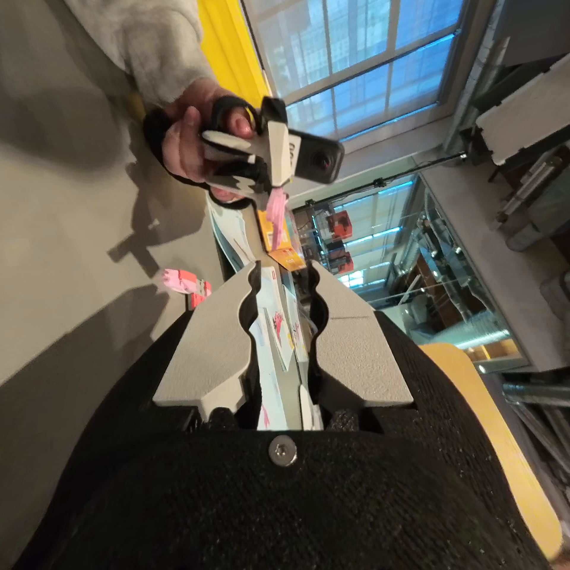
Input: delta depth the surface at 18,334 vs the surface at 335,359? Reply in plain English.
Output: The surface at 18,334 is farther by 1.0 in.
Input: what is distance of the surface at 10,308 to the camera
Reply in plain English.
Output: About 3.9 in.
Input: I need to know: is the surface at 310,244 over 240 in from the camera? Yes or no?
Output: no
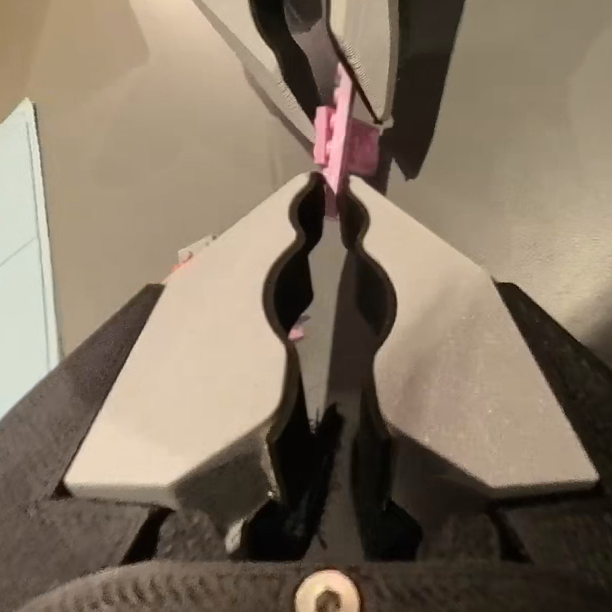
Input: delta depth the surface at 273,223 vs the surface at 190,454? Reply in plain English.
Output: The surface at 273,223 is farther by 1.6 in.
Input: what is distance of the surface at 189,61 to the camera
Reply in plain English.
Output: About 9.5 in.
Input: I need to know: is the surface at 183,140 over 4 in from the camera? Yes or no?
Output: yes
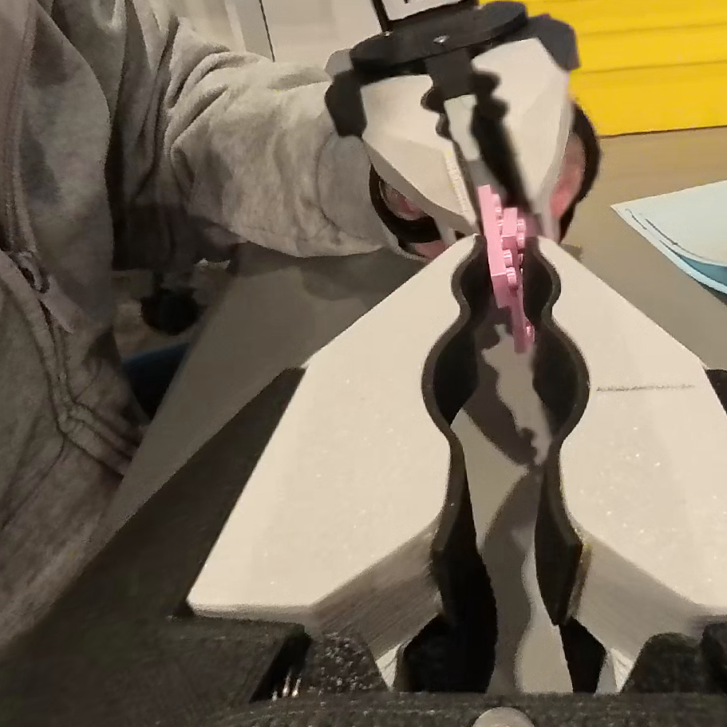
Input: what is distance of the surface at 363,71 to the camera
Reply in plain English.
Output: About 9.3 in.
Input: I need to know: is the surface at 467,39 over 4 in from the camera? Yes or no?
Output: yes
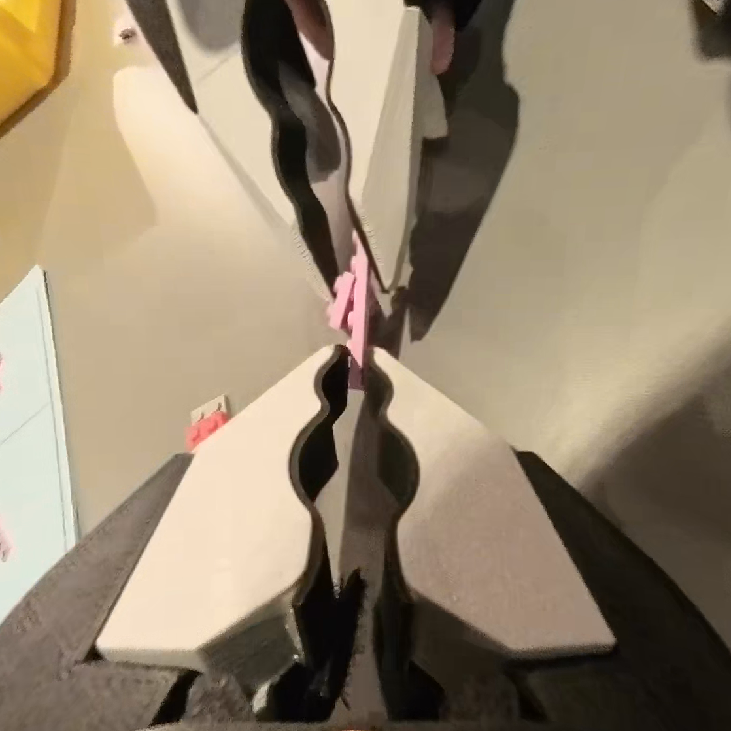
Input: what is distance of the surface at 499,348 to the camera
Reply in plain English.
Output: About 6.1 in.
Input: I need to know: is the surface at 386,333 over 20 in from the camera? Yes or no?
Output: no
